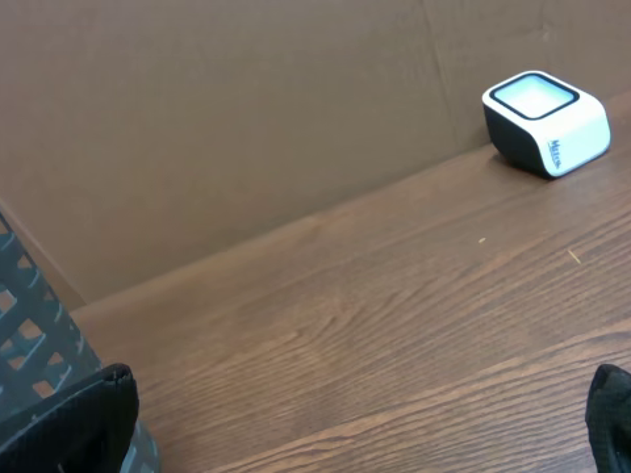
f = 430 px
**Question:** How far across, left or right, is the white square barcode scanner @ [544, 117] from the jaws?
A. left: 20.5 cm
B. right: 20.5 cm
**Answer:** B.

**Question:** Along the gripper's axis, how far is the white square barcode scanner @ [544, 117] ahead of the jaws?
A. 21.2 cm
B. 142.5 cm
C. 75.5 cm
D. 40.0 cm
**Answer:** D.

